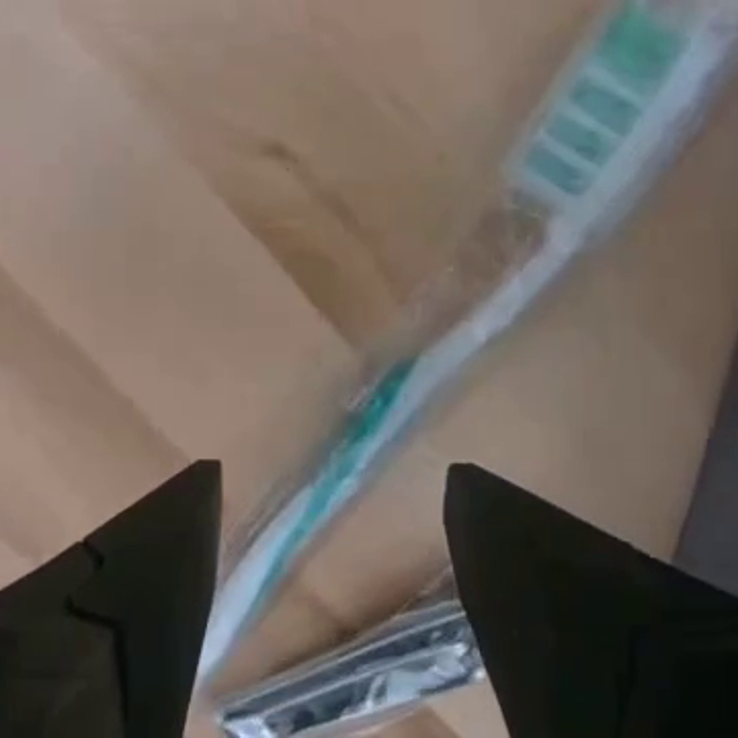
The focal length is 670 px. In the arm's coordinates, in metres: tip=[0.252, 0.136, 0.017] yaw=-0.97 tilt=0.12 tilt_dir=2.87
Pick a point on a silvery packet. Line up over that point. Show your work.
Silvery packet: at (351, 673)
Spot straight below the gripper: (348, 400)
Error right in the picture ≈ 0.004 m
Error up in the picture ≈ -0.073 m
Picture right, in the arm's axes = (cos(yaw), sin(yaw)) = (cos(-0.97), sin(-0.97)) = (0.565, -0.825)
Picture up, in the arm's axes = (-sin(yaw), cos(yaw)) = (0.825, 0.565)
Move = error right × picture right + error up × picture up = 0.004 × (0.565, -0.825) + (-0.073) × (0.825, 0.565) = (-0.058, -0.045) m
Goal = tip + move = (0.252, 0.136) + (-0.058, -0.045) = (0.194, 0.091) m
Distance to move = √((-0.058)² + (-0.045)²) = 0.073 m
Lined up already (within 0.02 m)? 0.073 ≥ 0.02, so no
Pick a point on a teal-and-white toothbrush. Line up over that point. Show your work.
Teal-and-white toothbrush: at (456, 335)
Spot straight below the gripper: (348, 400)
Error right in the picture ≈ 0.021 m
Error up in the picture ≈ 0.015 m
Picture right, in the arm's axes = (cos(yaw), sin(yaw)) = (cos(-0.97), sin(-0.97)) = (0.565, -0.825)
Picture up, in the arm's axes = (-sin(yaw), cos(yaw)) = (0.825, 0.565)
Move = error right × picture right + error up × picture up = 0.021 × (0.565, -0.825) + 0.015 × (0.825, 0.565) = (0.024, -0.009) m
Goal = tip + move = (0.252, 0.136) + (0.024, -0.009) = (0.276, 0.127) m
Distance to move = √(0.024² + (-0.009)²) = 0.026 m
Lined up already (within 0.02 m)? 0.026 ≥ 0.02, so no
